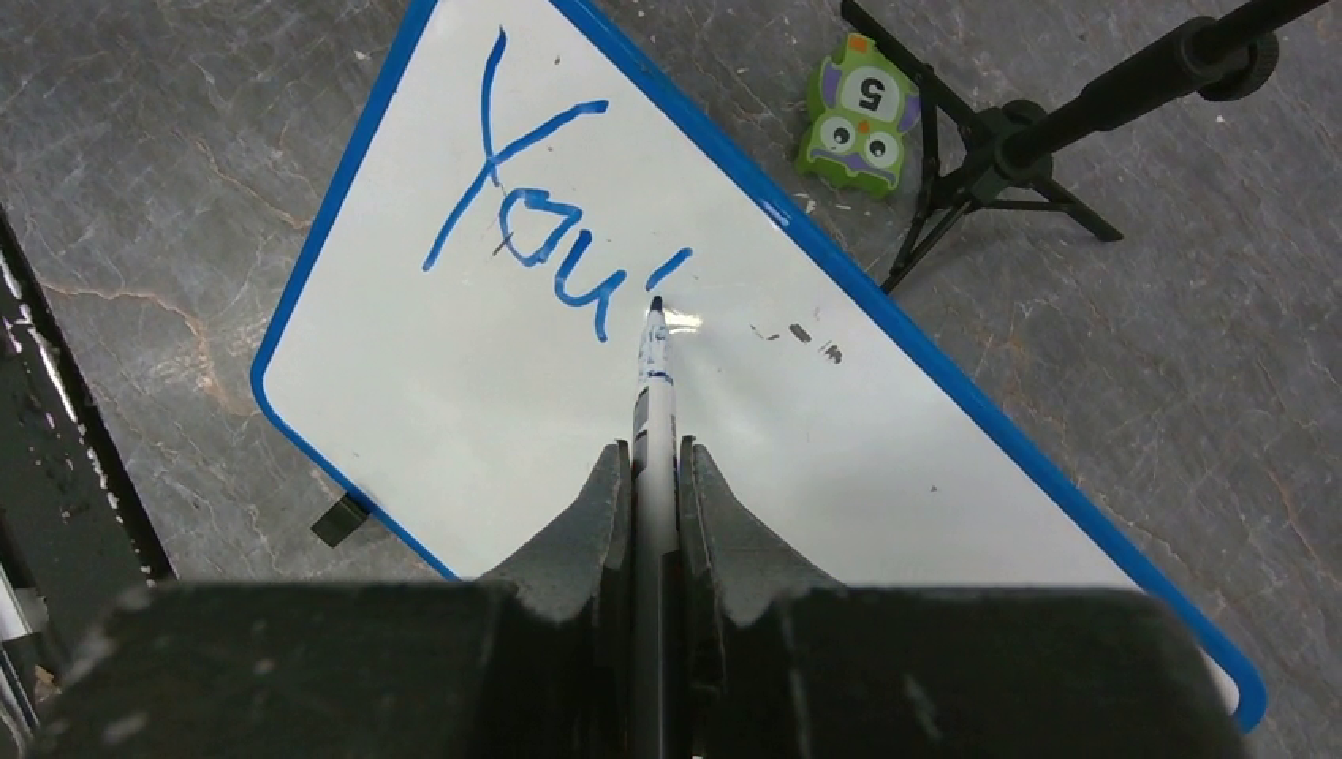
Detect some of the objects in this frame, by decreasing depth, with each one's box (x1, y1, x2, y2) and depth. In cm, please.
1. green owl toy: [796, 33, 919, 198], 32.7 cm
2. black tripod: [842, 0, 1328, 293], 27.3 cm
3. small black block: [312, 493, 370, 547], 27.3 cm
4. whiteboard with blue frame: [252, 0, 1266, 729], 22.1 cm

